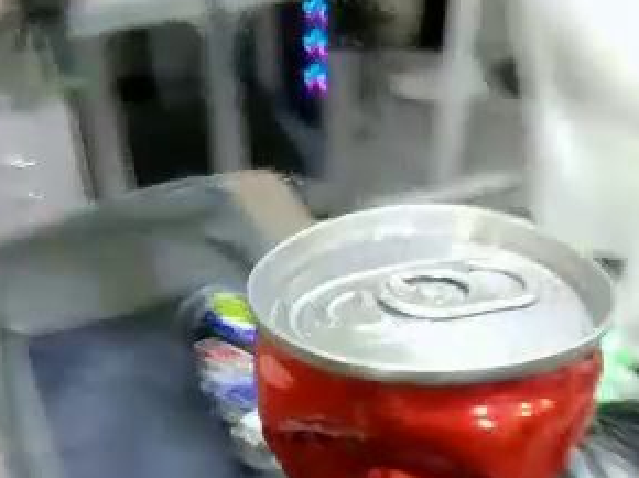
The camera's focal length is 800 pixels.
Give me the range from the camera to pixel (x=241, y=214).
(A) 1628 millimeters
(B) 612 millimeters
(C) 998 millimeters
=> (B) 612 millimeters
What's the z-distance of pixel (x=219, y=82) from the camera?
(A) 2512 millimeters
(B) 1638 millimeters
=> (B) 1638 millimeters
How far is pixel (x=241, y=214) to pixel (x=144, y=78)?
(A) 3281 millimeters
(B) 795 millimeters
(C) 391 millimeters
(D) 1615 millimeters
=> (D) 1615 millimeters
